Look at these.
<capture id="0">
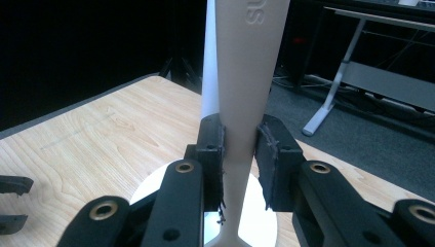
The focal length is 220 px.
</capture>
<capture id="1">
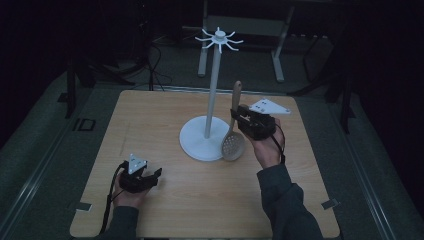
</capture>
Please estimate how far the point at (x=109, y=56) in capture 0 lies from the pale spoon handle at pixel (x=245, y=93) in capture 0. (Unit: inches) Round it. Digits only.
63
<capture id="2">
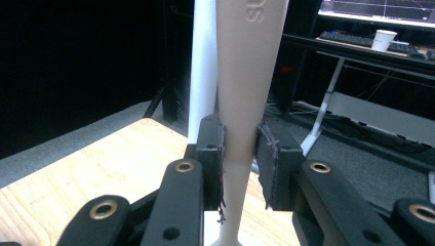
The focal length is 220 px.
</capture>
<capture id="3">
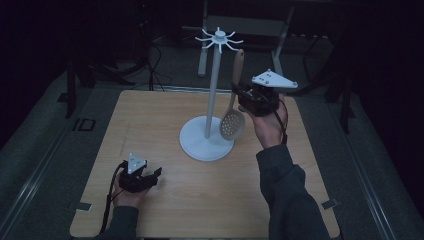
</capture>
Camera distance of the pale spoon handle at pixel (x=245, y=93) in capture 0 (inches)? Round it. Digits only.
3
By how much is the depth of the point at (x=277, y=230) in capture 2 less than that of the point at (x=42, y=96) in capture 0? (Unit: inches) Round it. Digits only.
34
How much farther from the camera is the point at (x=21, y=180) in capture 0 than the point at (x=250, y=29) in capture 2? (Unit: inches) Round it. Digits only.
9
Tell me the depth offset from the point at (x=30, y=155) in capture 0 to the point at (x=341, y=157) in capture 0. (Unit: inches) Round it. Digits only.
36
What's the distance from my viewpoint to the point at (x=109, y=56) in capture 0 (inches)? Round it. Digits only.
57
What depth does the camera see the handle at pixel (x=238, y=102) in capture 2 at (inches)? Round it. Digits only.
3
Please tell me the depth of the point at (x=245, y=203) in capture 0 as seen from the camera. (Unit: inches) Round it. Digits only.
13
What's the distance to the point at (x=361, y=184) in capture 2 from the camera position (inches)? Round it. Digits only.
54
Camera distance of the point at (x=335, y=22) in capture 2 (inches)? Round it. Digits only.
55
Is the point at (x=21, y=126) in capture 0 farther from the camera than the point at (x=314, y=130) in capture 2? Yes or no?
no
